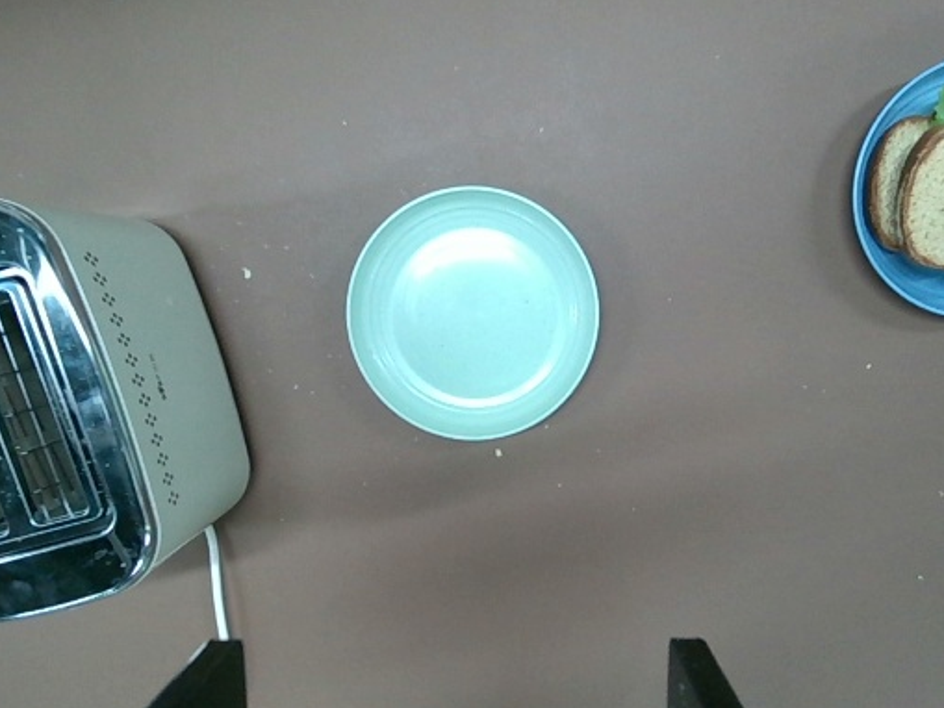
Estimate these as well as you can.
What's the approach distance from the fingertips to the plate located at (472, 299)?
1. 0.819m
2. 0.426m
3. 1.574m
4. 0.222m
2.
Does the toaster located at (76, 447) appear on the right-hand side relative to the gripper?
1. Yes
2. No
2.
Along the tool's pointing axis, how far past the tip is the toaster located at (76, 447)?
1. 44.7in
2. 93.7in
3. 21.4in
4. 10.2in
4.
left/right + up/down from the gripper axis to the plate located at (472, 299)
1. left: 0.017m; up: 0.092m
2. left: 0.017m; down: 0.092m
1.
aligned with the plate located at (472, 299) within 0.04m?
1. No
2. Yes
1.
